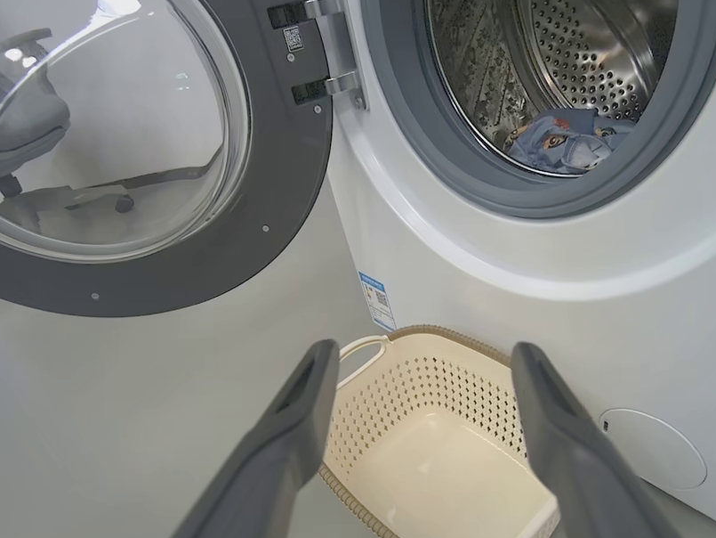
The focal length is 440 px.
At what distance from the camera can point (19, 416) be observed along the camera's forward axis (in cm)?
84.6

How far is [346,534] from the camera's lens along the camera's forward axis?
1.608ft

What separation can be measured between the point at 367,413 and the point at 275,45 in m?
0.432

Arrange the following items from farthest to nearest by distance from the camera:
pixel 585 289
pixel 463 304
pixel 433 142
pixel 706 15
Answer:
pixel 463 304 > pixel 433 142 > pixel 585 289 > pixel 706 15

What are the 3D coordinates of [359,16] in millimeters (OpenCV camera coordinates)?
(2, -257, 451)

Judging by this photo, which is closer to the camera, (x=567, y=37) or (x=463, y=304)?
(x=463, y=304)

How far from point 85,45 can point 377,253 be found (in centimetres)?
38.1

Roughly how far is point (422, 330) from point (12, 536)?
625 millimetres

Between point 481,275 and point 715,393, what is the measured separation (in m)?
0.236

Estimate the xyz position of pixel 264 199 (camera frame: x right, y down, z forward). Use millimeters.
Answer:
(-106, -78, 516)

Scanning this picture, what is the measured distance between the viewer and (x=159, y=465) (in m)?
0.651

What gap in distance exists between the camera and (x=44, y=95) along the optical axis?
39.0cm

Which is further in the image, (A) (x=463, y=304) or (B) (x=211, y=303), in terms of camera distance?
(B) (x=211, y=303)

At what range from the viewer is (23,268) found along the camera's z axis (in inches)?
18.32

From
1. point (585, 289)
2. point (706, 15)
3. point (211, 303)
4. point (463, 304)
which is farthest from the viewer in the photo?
point (211, 303)

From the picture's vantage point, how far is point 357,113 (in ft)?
1.730

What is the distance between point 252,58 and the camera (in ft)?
1.470

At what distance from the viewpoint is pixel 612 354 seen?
0.369 m

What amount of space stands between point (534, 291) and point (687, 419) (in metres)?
0.171

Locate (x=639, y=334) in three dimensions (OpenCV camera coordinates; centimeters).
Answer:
(23.4, 5.5, 33.7)

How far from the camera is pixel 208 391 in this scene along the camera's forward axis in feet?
2.489

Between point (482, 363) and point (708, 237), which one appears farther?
point (482, 363)

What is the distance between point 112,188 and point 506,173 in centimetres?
38.4
